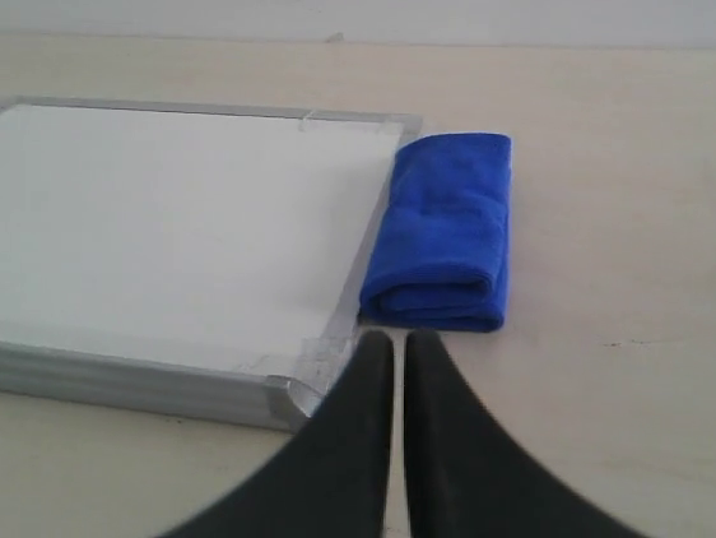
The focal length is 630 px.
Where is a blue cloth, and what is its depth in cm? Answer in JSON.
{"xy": [437, 267], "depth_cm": 33.8}
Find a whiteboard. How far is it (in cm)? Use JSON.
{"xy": [176, 241], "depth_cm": 42.8}
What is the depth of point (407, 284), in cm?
34.4
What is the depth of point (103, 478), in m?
0.294
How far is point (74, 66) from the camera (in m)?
0.693
